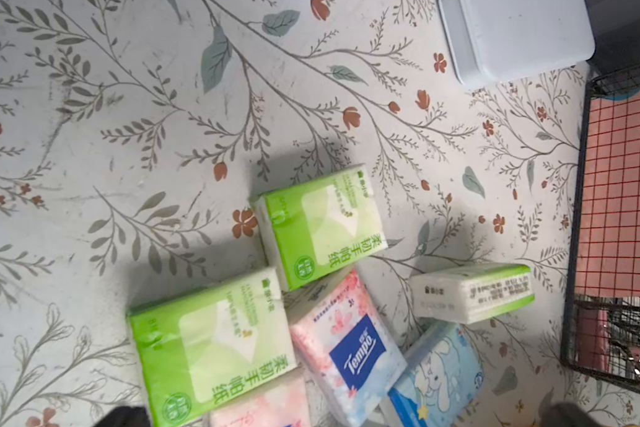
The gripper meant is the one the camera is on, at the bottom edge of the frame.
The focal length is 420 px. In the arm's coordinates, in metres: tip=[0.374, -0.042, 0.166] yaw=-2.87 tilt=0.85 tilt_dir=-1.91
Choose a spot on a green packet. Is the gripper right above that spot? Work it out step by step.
Green packet: pixel (213, 338)
Spot straight below the gripper: (198, 350)
Error right in the image: about 0.006 m
Error up in the image: about 0.004 m
Image right, in the arm's axes = (cos(yaw), sin(yaw)) = (cos(-2.87), sin(-2.87)) = (-0.963, -0.268)
Image up, in the arm's axes = (-sin(yaw), cos(yaw)) = (0.268, -0.963)
Move = error right * image right + error up * image up = 0.006 * (-0.963, -0.268) + 0.004 * (0.268, -0.963) = (-0.005, -0.005) m
Target = tip + move = (0.374, -0.042) + (-0.005, -0.005) = (0.369, -0.047) m
Length of the move = sqrt((-0.005)^2 + (-0.005)^2) = 0.007 m
Lined up (within 0.02 m)? 0.007 < 0.02, so yes
